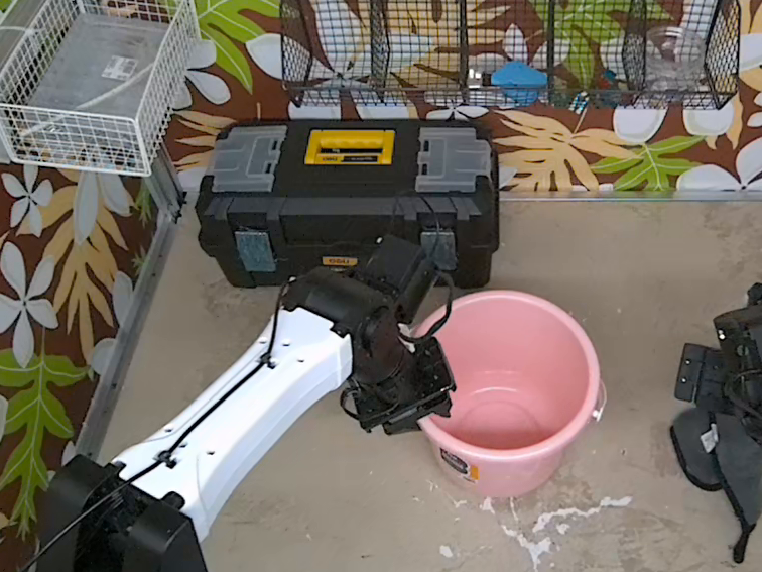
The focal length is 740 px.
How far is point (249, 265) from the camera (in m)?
1.03
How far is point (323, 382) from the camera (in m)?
0.56
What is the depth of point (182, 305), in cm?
111.2
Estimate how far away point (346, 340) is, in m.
0.56
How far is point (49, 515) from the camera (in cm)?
44.2
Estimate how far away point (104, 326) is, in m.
1.08
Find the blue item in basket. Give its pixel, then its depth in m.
(521, 82), 0.962 m
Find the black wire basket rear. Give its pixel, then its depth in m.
(467, 20), 0.990 m
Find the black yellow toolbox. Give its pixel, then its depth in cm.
(288, 204), 98.3 cm
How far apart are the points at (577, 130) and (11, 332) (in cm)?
81.8
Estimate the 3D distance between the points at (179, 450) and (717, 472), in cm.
65.8
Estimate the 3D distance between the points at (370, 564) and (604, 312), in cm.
47.7
